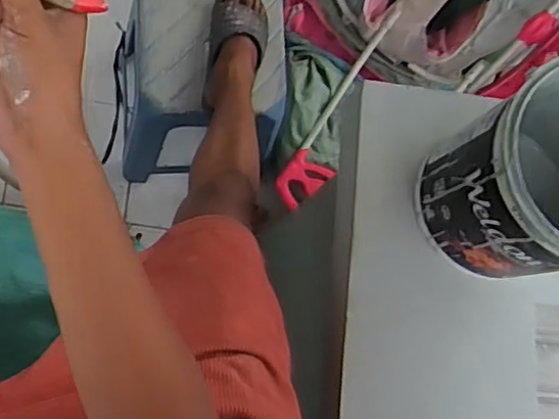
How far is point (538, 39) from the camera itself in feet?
4.454

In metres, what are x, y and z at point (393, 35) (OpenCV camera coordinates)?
(0.248, -0.385, 1.434)

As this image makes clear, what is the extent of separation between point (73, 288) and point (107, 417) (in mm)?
89

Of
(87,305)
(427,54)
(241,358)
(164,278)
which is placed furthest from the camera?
(427,54)

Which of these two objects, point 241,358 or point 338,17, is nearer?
point 241,358

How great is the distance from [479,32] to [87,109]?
0.926 m

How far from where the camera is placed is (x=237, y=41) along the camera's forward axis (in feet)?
3.602

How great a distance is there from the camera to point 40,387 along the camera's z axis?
0.529 meters

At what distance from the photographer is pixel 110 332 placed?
15.05 inches

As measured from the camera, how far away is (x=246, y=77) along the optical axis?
42.70 inches

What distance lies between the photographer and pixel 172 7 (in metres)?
1.163

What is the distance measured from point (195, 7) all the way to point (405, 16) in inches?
19.50

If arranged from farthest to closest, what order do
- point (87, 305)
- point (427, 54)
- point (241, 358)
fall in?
1. point (427, 54)
2. point (241, 358)
3. point (87, 305)

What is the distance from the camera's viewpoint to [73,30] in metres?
0.380

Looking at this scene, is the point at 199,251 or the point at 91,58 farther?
the point at 91,58

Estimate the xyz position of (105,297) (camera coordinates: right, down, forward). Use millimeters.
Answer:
(-112, 57, 383)

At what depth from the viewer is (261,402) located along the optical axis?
51.2cm

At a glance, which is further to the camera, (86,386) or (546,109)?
(546,109)

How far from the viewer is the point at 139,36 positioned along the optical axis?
3.829 ft

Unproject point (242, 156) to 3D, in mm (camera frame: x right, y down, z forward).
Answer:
(-56, -76, 903)

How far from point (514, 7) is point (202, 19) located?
0.669 m

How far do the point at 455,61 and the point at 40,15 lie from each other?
1.255 metres

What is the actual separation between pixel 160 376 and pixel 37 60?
209mm
